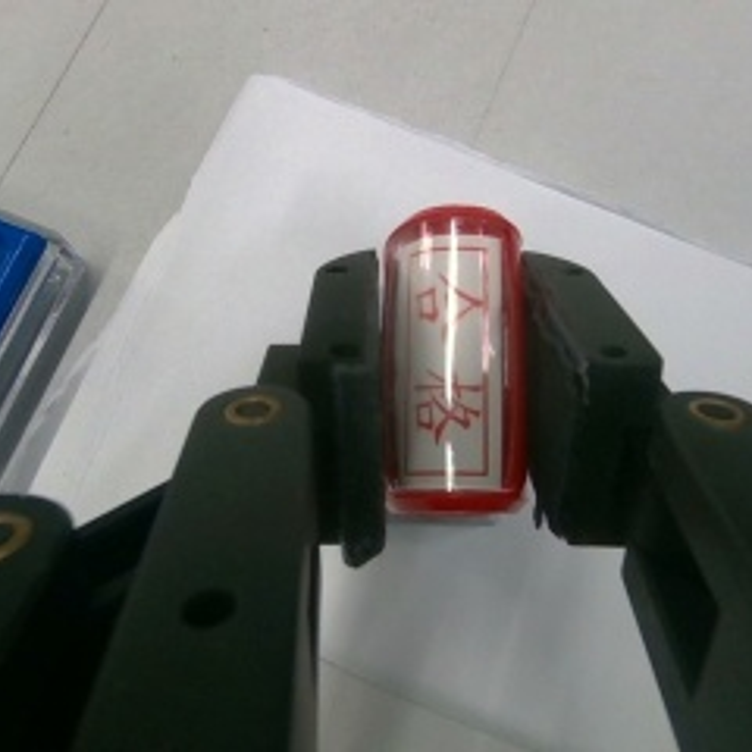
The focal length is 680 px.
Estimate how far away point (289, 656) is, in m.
0.05
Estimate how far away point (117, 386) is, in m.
0.14
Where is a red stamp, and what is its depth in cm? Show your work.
Position in the image: (449, 368)
Endpoints: (450, 205), (457, 512)
Apparent span = sqrt((457 - 450)**2 + (512 - 205)**2) = 307 px
Physical span ~ 4.7 cm
Distance from the camera = focal length * physical span / apparent span = 680 * 4.7 / 307 = 10.4 cm
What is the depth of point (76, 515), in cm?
13.0
